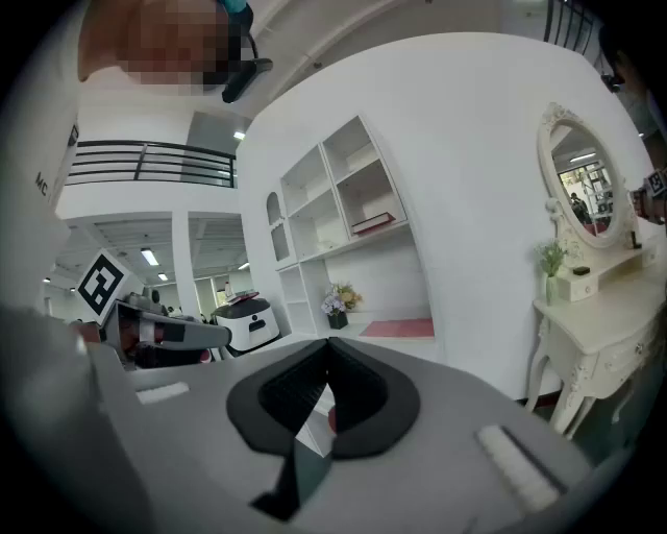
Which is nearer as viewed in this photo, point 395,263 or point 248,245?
point 395,263

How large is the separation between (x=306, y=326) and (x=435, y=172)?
1352mm

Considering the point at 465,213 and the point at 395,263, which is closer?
the point at 465,213

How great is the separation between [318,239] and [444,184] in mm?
954

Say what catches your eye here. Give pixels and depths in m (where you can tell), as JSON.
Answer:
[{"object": "dressing table", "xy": [594, 314]}, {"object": "oval mirror", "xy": [581, 172]}, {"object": "red mat", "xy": [398, 329], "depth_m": 0.830}]

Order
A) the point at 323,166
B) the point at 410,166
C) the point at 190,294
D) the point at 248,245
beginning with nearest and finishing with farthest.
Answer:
the point at 410,166 < the point at 323,166 < the point at 190,294 < the point at 248,245

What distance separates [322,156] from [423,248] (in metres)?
0.818

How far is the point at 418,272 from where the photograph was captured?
2.816ft

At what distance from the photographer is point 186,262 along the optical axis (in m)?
1.642

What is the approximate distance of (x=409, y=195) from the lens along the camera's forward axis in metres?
0.832

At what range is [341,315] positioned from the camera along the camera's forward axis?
112.2 cm

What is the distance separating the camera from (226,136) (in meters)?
2.888

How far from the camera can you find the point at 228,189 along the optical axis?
2288mm

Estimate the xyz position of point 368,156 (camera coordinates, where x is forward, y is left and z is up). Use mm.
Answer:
(936, -251, 723)

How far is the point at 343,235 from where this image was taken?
44.68 inches

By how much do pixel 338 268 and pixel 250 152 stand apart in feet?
7.755

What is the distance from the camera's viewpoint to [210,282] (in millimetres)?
5278

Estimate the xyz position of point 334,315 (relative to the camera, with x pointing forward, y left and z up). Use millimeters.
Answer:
(1094, -20, -368)
